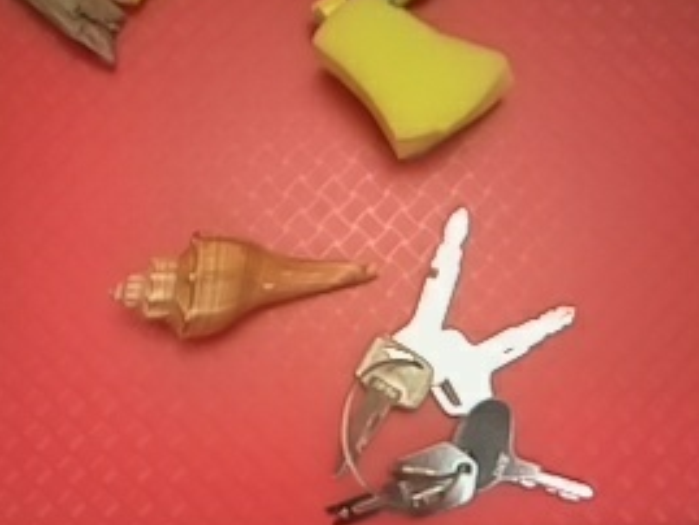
Going straight from the yellow sponge at [414, 81] to the keys at [440, 385] covers 9.9 cm.
The camera's distance to the yellow sponge at [414, 81] comes out to 27.9 cm.
The keys at [440, 385] sit 28.6 cm from the camera.
The actual distance between the shell at [229, 287] and point [611, 113] is close to 14.8 cm.
The picture puts the shell at [229, 287] at a depth of 27.1 cm.
The estimated distance from point [411, 58] to point [152, 3] is 10.0 cm.
